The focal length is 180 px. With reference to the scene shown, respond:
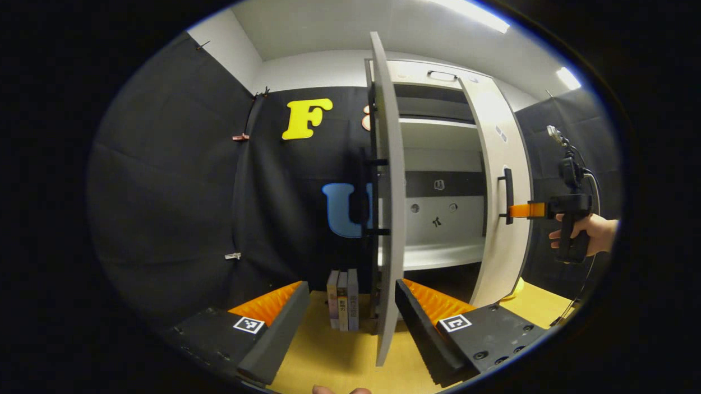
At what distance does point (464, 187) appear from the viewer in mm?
684

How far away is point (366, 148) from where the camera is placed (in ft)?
3.271

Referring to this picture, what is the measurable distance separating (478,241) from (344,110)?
3.627 feet

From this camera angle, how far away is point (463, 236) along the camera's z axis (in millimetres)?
675

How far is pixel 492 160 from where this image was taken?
360mm

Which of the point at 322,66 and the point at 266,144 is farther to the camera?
the point at 322,66

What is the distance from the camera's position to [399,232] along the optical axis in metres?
0.191

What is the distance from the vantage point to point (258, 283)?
81.9 centimetres

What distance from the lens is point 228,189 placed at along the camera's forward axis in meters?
0.802

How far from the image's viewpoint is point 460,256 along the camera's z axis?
1.416 feet

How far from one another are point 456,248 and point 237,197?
3.483 feet

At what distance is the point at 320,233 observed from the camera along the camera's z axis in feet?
3.102

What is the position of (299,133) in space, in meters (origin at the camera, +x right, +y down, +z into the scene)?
(-0.309, -0.442, 0.998)

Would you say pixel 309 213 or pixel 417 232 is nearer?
pixel 417 232

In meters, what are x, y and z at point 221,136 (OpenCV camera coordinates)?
(-0.688, -0.369, 0.726)

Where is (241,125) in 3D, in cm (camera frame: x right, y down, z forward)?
(-69.2, -52.0, 90.6)

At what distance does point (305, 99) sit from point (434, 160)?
94.9cm

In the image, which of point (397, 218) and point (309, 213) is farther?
point (309, 213)

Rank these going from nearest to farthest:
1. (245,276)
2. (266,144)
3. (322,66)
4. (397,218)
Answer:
(397,218)
(245,276)
(266,144)
(322,66)

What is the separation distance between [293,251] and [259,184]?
469mm

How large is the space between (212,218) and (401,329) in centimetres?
94.7

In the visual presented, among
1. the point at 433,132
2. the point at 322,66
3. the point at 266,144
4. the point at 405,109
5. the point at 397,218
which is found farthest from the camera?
the point at 322,66

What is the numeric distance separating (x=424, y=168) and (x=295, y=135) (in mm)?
767
